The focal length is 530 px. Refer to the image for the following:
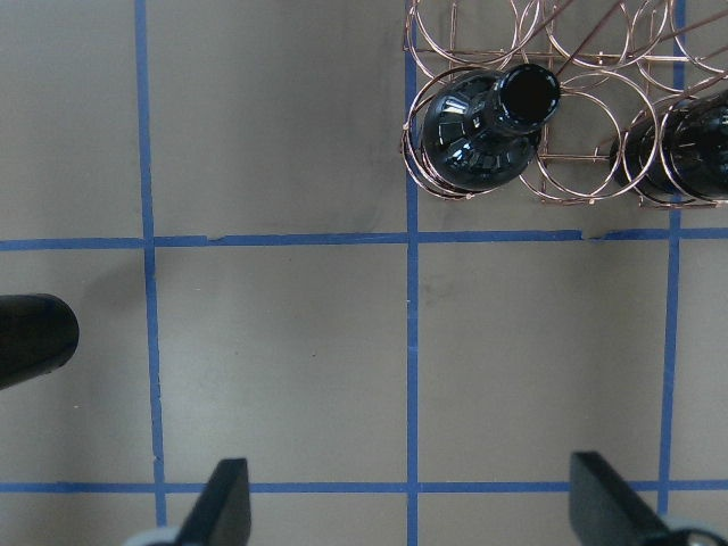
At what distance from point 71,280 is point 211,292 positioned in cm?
13.4

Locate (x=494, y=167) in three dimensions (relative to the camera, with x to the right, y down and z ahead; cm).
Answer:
(7.3, -6.0, 31.0)

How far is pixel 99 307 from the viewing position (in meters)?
0.498

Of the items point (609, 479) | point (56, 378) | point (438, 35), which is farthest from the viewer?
point (56, 378)

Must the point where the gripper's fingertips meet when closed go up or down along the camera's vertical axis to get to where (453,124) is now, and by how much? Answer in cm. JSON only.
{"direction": "up", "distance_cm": 14.5}

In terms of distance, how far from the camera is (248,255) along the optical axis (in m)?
0.490

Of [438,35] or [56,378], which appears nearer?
[438,35]

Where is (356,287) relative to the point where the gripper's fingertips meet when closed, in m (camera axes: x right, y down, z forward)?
(-0.024, -0.044, 0.330)

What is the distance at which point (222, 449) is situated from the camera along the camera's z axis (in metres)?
0.507

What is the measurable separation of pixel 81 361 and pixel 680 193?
53.9 centimetres

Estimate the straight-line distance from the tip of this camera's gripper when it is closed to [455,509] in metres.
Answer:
0.393

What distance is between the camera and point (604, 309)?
0.486 m

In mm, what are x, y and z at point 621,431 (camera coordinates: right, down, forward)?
(237, 153, 496)

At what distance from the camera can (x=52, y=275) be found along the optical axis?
49.6cm

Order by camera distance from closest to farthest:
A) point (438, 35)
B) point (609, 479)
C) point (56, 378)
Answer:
point (609, 479) < point (438, 35) < point (56, 378)

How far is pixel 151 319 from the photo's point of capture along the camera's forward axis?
1.632 feet

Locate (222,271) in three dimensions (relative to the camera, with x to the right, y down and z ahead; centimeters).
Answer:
(-13.9, 0.2, 49.2)

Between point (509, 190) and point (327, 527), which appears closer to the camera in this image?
point (509, 190)

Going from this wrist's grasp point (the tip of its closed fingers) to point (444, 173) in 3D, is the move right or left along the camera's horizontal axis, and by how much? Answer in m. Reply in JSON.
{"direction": "right", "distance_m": 0.035}

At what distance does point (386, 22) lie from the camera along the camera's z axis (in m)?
0.468

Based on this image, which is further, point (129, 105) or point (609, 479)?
point (129, 105)

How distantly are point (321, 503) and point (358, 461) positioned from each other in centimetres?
5.6

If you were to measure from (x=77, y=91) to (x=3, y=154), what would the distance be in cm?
9.2

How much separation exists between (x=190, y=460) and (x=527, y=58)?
0.486 m

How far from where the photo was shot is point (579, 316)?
1.598 ft

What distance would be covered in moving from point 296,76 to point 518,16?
0.204m

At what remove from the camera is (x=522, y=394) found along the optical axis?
1.624 feet
